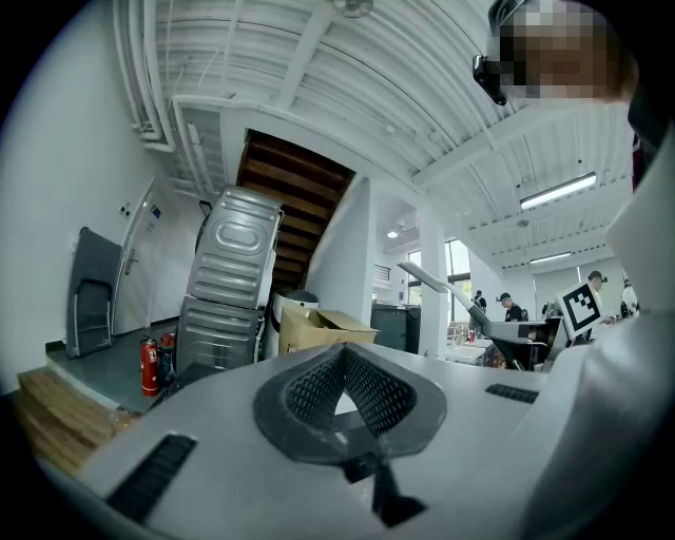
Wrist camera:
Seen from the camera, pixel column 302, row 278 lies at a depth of 2.8 m.
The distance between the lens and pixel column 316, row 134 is 1.2 m.
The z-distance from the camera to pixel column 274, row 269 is 2.6 m.
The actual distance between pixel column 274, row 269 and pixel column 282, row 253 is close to 0.4 m.
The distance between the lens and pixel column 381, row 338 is 1.4 m.
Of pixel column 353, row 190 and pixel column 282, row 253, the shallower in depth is pixel column 353, row 190.
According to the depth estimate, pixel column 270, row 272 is 1.1 m from the camera.
